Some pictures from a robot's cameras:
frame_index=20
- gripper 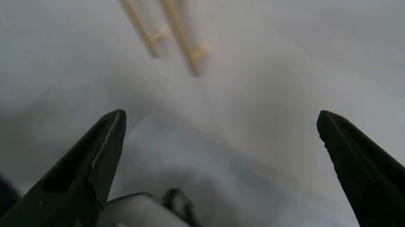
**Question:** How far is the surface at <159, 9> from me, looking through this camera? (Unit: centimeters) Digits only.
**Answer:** 47.0

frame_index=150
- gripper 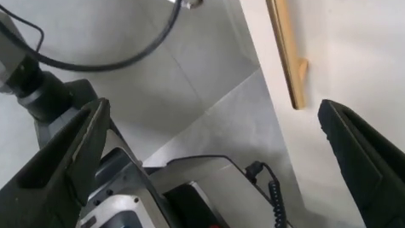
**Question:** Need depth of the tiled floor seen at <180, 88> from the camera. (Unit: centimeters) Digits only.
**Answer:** 97.5

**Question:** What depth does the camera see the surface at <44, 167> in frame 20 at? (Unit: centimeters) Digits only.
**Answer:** 85.4

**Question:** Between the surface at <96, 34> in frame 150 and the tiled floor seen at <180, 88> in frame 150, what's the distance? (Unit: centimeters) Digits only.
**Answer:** 33.5

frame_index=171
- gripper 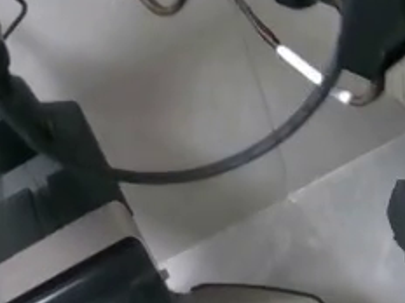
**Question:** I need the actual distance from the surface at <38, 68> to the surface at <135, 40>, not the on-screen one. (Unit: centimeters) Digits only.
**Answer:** 14.6

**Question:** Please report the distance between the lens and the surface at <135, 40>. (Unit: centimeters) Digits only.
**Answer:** 85.1

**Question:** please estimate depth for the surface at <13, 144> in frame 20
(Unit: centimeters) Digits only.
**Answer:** 74.9

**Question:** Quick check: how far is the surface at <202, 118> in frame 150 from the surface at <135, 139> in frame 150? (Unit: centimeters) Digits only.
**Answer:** 26.8

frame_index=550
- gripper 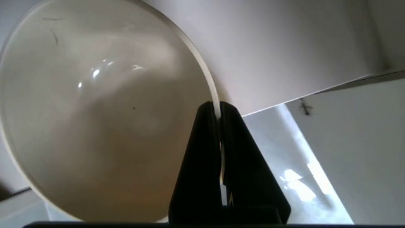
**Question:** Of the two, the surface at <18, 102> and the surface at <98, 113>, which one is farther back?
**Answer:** surface at <98, 113>

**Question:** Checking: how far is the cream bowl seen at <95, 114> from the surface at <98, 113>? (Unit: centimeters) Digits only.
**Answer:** 0.3

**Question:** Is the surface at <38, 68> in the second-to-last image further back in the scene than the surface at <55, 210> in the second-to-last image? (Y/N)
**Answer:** Y

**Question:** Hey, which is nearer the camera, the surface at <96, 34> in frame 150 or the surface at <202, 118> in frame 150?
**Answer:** surface at <96, 34> in frame 150

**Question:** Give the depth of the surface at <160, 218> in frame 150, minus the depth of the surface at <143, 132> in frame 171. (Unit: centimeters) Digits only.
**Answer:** -51.5

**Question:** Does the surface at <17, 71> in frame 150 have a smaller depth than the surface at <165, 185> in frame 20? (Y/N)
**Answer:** Y

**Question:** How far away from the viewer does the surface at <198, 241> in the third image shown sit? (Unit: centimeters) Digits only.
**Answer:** 110.9

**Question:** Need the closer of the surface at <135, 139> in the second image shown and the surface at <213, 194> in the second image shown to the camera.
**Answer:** surface at <213, 194> in the second image shown

